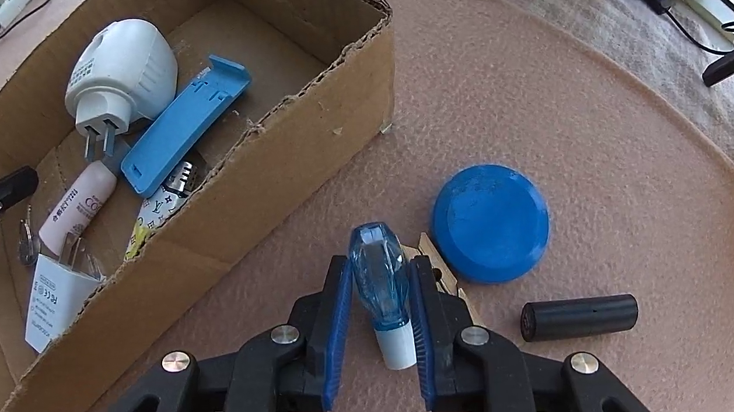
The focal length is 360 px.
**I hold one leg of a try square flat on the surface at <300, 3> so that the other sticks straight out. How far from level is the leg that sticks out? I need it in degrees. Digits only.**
5

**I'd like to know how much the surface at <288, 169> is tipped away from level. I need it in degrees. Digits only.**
88

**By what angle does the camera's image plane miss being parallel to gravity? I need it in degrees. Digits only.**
71

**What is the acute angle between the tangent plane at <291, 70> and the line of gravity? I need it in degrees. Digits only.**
89

